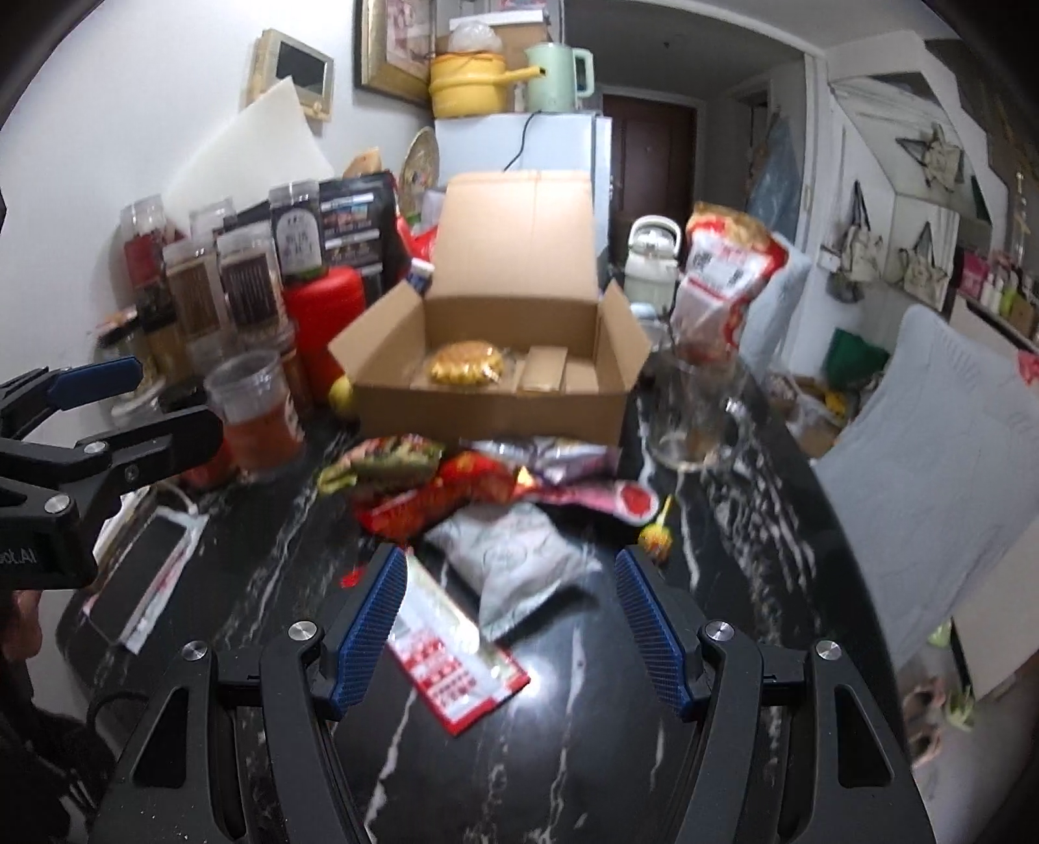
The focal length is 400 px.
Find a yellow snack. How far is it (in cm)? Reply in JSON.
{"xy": [471, 361], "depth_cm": 47.4}
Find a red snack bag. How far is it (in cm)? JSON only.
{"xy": [734, 256], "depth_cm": 39.4}
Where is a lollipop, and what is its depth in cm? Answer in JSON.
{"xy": [654, 540], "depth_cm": 26.8}
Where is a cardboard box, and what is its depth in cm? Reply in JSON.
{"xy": [513, 282], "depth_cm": 50.0}
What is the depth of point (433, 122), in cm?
102.0
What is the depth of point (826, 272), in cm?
142.4
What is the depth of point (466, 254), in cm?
51.2
